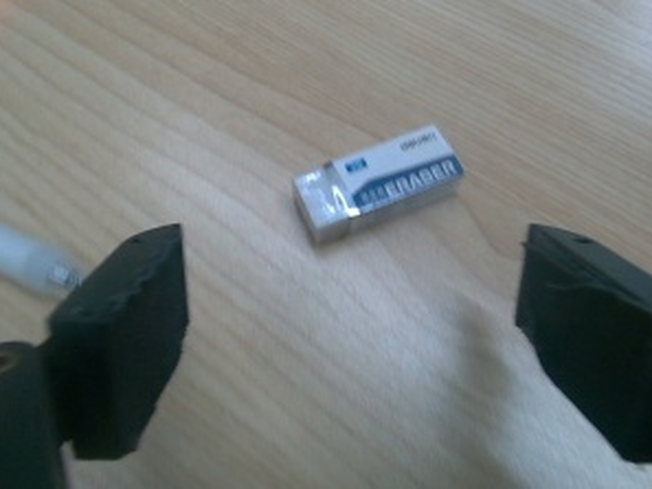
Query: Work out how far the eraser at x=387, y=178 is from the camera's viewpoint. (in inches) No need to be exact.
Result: 5 inches.
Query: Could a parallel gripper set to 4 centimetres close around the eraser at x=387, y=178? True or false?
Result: True.
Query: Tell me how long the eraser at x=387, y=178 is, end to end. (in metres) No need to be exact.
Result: 0.04 metres.
